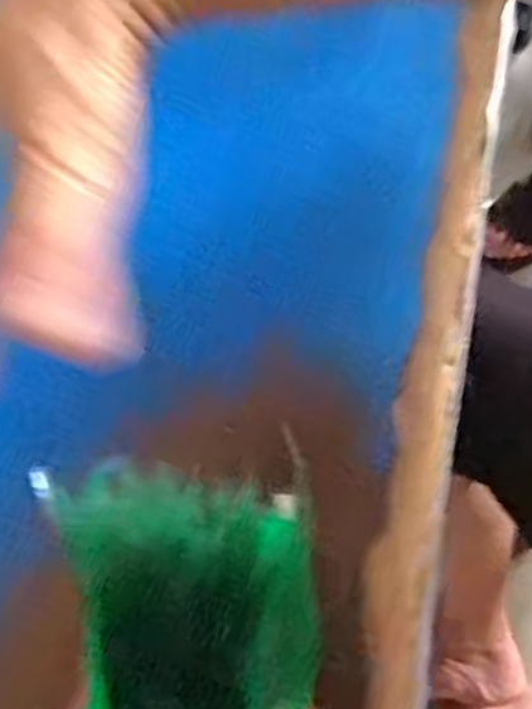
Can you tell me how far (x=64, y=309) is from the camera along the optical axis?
0.743 feet

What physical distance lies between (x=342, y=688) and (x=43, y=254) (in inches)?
8.25

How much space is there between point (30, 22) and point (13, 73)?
16 mm

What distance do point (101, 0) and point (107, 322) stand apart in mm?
101

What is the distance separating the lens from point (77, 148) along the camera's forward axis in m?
0.25

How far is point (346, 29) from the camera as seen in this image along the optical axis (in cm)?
31.3

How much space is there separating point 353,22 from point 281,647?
0.714ft

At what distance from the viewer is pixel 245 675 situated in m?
0.23

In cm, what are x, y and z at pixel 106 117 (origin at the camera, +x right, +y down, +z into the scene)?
(-4.7, -7.1, 25.5)

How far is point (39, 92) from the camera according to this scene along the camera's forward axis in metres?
0.25

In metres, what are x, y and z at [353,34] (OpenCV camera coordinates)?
(0.033, -0.122, 0.317)

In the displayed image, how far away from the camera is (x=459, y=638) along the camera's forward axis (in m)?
0.85

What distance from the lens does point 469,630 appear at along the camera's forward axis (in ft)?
2.79

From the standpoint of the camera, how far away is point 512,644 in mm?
860

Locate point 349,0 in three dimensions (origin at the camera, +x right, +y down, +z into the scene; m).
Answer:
(0.031, -0.131, 0.305)

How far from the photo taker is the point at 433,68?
34.4cm
